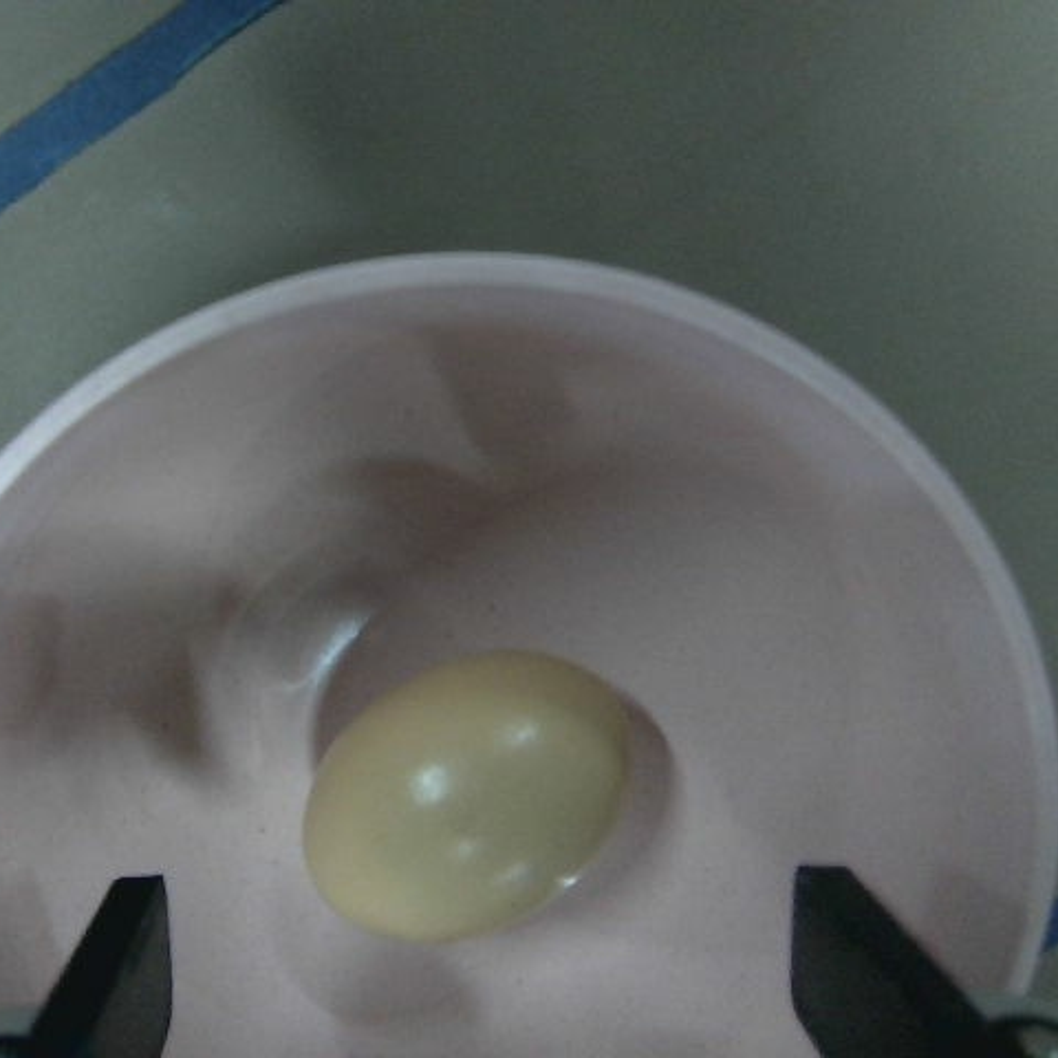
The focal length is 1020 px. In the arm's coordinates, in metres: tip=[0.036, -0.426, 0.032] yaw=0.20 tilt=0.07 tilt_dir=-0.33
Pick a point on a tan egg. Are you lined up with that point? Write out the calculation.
Tan egg: pixel (470, 792)
Going straight down, the gripper lands at: (471, 893)
Error right in the image ≈ 0.000 m
Error up in the image ≈ 0.016 m
Image right, in the arm's axes = (cos(yaw), sin(yaw)) = (cos(0.20), sin(0.20)) = (0.980, 0.199)
Image up, in the arm's axes = (-sin(yaw), cos(yaw)) = (-0.199, 0.980)
Move = error right · image right + error up · image up = 0.000 · (0.980, 0.199) + 0.016 · (-0.199, 0.980) = (-0.003, 0.016) m
Target = tip + move = (0.036, -0.426) + (-0.003, 0.016) = (0.033, -0.410) m
Distance to move = √((-0.003)² + 0.016²) = 0.016 m
Lined up (within 0.02 m)? 0.016 < 0.02, so yes
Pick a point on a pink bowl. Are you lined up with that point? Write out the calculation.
Pink bowl: pixel (122, 552)
Going straight down, the gripper lands at: (471, 893)
Error right in the image ≈ -0.051 m
Error up in the image ≈ 0.057 m
Image right, in the arm's axes = (cos(yaw), sin(yaw)) = (cos(0.20), sin(0.20)) = (0.980, 0.199)
Image up, in the arm's axes = (-sin(yaw), cos(yaw)) = (-0.199, 0.980)
Move = error right · image right + error up · image up = -0.051 · (0.980, 0.199) + 0.057 · (-0.199, 0.980) = (-0.061, 0.046) m
Target = tip + move = (0.036, -0.426) + (-0.061, 0.046) = (-0.025, -0.380) m
Distance to move = √((-0.061)² + 0.046²) = 0.076 m
Lined up (within 0.02 m)? 0.076 ≥ 0.02, so no
